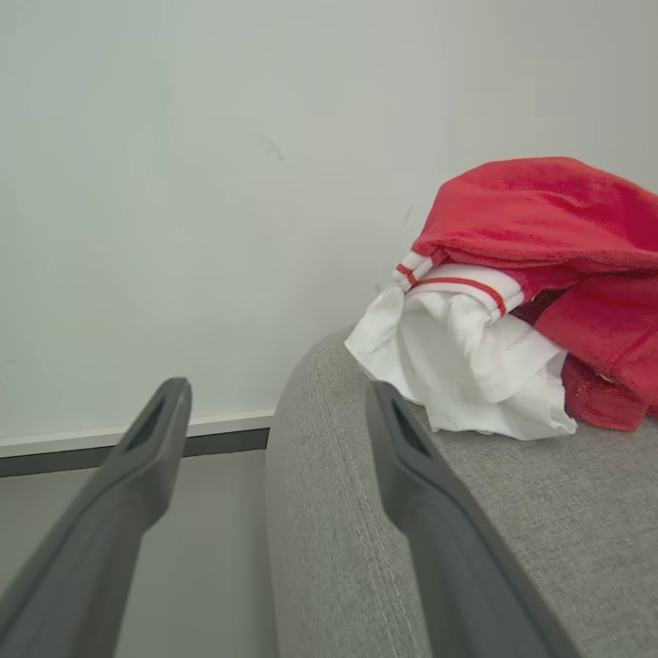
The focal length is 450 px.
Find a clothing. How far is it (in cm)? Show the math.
Pixel: (437, 341)
Endpoints: (392, 285), (566, 433)
Span in the image = √((566 − 392)² + (433 − 285)²) = 228 px
Physical span ≈ 10.5 cm
Distance from the camera = focal length × physical span / span in the image = 450 × 10.5 / 228 = 20.7 cm
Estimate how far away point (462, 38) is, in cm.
44.3
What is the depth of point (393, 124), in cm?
48.1
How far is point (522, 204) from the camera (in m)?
0.214
